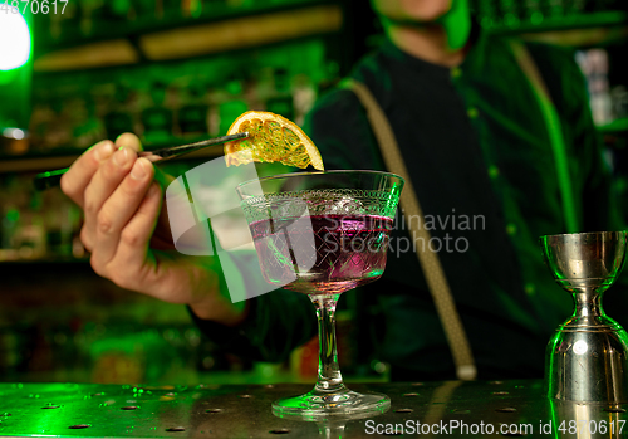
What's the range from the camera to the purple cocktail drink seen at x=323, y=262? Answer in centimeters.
45 centimeters
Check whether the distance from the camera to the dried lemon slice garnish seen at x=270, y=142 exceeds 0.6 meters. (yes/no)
no
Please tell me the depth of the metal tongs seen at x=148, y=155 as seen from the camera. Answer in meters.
0.50 meters
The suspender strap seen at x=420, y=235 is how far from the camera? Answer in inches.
30 inches
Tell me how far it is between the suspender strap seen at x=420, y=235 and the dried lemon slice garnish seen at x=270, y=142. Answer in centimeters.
31 centimeters
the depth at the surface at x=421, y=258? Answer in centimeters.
76 centimeters
